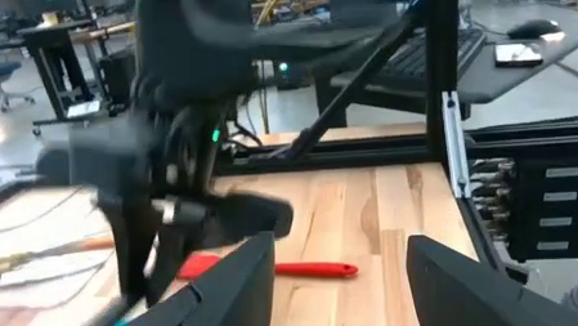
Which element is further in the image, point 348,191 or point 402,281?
point 348,191

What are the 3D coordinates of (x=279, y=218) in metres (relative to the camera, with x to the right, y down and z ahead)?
(-0.006, 0.037, 0.276)

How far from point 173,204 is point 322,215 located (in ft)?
0.947

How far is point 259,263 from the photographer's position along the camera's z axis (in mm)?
86

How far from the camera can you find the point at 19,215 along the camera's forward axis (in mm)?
654

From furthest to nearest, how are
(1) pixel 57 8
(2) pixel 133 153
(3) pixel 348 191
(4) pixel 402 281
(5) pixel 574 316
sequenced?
(1) pixel 57 8
(3) pixel 348 191
(4) pixel 402 281
(2) pixel 133 153
(5) pixel 574 316

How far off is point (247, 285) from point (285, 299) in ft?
1.130

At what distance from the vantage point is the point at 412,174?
605 mm

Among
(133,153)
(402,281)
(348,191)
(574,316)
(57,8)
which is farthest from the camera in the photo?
(57,8)

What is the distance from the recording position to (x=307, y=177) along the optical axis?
645mm

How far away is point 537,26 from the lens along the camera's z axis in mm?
1031

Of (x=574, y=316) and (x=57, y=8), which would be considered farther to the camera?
(x=57, y=8)

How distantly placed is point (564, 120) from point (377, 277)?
482 millimetres

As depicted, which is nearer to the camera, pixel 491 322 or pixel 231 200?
pixel 491 322

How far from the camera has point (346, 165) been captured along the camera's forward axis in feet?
2.157

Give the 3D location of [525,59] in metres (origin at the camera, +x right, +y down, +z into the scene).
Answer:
(0.478, -0.207, 0.826)

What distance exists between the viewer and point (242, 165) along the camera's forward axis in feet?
2.234

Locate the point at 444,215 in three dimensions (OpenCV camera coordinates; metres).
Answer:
(0.189, 0.064, 0.496)

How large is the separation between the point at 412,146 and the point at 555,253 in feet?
0.947

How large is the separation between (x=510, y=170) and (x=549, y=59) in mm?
345

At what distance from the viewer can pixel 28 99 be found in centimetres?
481.8

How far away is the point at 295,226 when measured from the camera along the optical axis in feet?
1.723

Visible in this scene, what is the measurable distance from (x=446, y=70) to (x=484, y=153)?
0.146 metres
